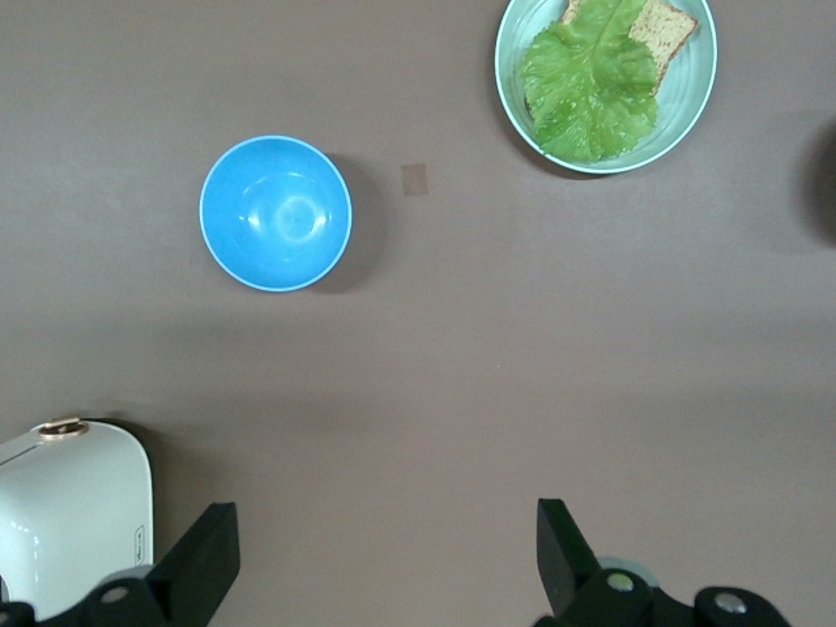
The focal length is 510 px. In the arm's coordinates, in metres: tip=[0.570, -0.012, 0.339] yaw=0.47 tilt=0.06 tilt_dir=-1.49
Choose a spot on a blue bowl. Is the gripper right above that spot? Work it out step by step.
Blue bowl: at (274, 196)
Spot straight below the gripper: (420, 330)
Offset right in the image ≈ -0.134 m
Offset up in the image ≈ 0.133 m
Image right, in the arm's axes = (cos(yaw), sin(yaw)) = (cos(0.47), sin(0.47)) = (0.892, 0.453)
Image up, in the arm's axes = (-sin(yaw), cos(yaw)) = (-0.453, 0.892)
Move = offset right × image right + offset up × image up = -0.134 × (0.892, 0.453) + 0.133 × (-0.453, 0.892) = (-0.180, 0.058) m
Target = tip + move = (0.570, -0.012) + (-0.180, 0.058) = (0.390, 0.046) m
Distance to move = √((-0.180)² + 0.058²) = 0.189 m
Lined up (within 0.02 m)? 0.189 ≥ 0.02, so no
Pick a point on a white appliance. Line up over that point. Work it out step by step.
White appliance: at (76, 508)
Spot straight below the gripper: (420, 330)
Offset right in the image ≈ -0.284 m
Offset up in the image ≈ -0.126 m
Image right, in the arm's axes = (cos(yaw), sin(yaw)) = (cos(0.47), sin(0.47)) = (0.892, 0.453)
Image up, in the arm's axes = (-sin(yaw), cos(yaw)) = (-0.453, 0.892)
Move = offset right × image right + offset up × image up = -0.284 × (0.892, 0.453) + (-0.126) × (-0.453, 0.892) = (-0.196, -0.241) m
Target = tip + move = (0.570, -0.012) + (-0.196, -0.241) = (0.374, -0.253) m
Distance to move = √((-0.196)² + (-0.241)²) = 0.311 m
Lined up already (within 0.02 m)? 0.311 ≥ 0.02, so no
